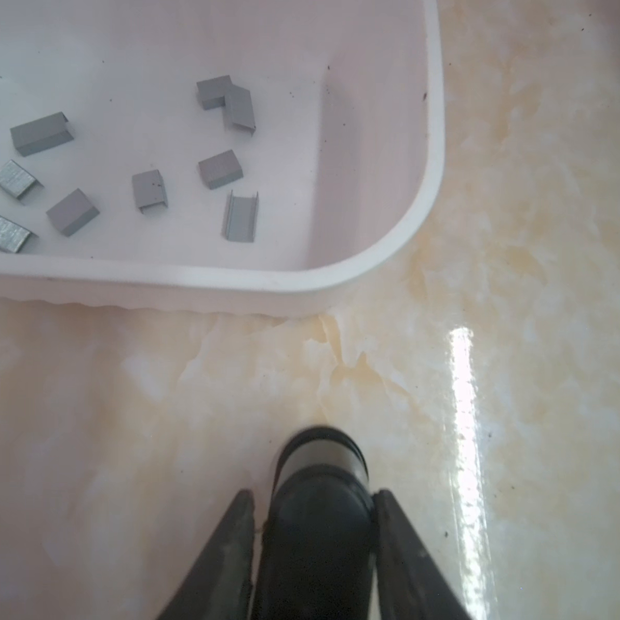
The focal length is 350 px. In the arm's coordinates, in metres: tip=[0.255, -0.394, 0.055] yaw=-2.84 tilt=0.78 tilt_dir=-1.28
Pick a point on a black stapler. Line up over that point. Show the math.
Black stapler: pixel (320, 539)
Going straight down, the gripper lands at: (308, 512)
Offset right in the image: about 0.002 m
Offset up in the image: about -0.003 m
Image right, in the arm's axes = (cos(yaw), sin(yaw)) = (cos(-2.84), sin(-2.84)) = (-0.955, -0.297)
Image up, in the arm's axes = (-sin(yaw), cos(yaw)) = (0.297, -0.955)
Move = offset right * image right + offset up * image up = 0.002 * (-0.955, -0.297) + (-0.003) * (0.297, -0.955) = (-0.003, 0.002) m
New position = tip + move = (0.255, -0.394) + (-0.003, 0.002) = (0.252, -0.392) m
Distance to move = sqrt((-0.003)^2 + 0.002^2) = 0.004 m
Already lined up (within 0.02 m)? 0.004 < 0.02, so yes
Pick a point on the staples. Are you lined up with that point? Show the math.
Staples: pixel (149, 188)
Going straight down, the gripper lands at: (308, 512)
Offset right in the image: about -0.076 m
Offset up in the image: about 0.124 m
Image right, in the arm's axes = (cos(yaw), sin(yaw)) = (cos(-2.84), sin(-2.84)) = (-0.955, -0.297)
Image up, in the arm's axes = (-sin(yaw), cos(yaw)) = (0.297, -0.955)
Move = offset right * image right + offset up * image up = -0.076 * (-0.955, -0.297) + 0.124 * (0.297, -0.955) = (0.109, -0.096) m
New position = tip + move = (0.255, -0.394) + (0.109, -0.096) = (0.364, -0.490) m
Distance to move = sqrt(0.109^2 + (-0.096)^2) = 0.145 m
Lined up (within 0.02 m)? 0.145 >= 0.02, so no
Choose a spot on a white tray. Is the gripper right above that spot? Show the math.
White tray: pixel (432, 161)
Going straight down, the gripper lands at: (308, 512)
Offset right in the image: about 0.038 m
Offset up in the image: about 0.093 m
Image right, in the arm's axes = (cos(yaw), sin(yaw)) = (cos(-2.84), sin(-2.84)) = (-0.955, -0.297)
Image up, in the arm's axes = (-sin(yaw), cos(yaw)) = (0.297, -0.955)
Move = offset right * image right + offset up * image up = 0.038 * (-0.955, -0.297) + 0.093 * (0.297, -0.955) = (-0.009, -0.100) m
New position = tip + move = (0.255, -0.394) + (-0.009, -0.100) = (0.246, -0.494) m
Distance to move = sqrt((-0.009)^2 + (-0.100)^2) = 0.100 m
Lined up (within 0.02 m)? 0.100 >= 0.02, so no
